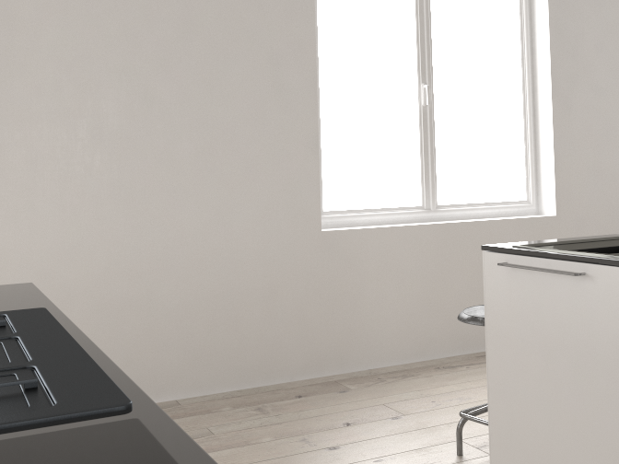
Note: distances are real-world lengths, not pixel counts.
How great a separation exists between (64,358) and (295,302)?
347cm

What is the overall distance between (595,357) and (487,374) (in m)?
0.54

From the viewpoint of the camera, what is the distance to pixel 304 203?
466 centimetres

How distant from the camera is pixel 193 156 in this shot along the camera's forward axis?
14.4 ft

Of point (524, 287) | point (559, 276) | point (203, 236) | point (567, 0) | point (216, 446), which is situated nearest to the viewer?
point (559, 276)

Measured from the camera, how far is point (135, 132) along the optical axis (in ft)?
14.0

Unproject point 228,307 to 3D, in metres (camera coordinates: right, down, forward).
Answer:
(-0.43, 0.40, 4.51)

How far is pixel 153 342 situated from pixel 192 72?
1438 millimetres

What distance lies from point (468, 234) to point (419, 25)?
138 centimetres

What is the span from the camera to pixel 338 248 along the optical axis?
4.77m

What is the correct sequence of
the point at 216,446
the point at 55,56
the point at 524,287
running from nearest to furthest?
the point at 524,287, the point at 216,446, the point at 55,56

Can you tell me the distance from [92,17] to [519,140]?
117 inches

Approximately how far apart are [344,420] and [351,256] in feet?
3.83

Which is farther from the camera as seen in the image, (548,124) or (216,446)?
(548,124)

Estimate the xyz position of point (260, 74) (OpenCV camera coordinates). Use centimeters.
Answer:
(-28, -88, 451)

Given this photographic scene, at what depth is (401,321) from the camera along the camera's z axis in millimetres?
4963

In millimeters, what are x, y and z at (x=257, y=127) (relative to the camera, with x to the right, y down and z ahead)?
(-290, -582, 4524)

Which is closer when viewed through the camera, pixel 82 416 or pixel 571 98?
pixel 82 416

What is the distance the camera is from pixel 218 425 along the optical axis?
3.91m

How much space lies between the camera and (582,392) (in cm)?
241

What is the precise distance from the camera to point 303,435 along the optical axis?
371 cm

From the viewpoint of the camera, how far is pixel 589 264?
2.34 meters

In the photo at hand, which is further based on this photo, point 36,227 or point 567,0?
point 567,0
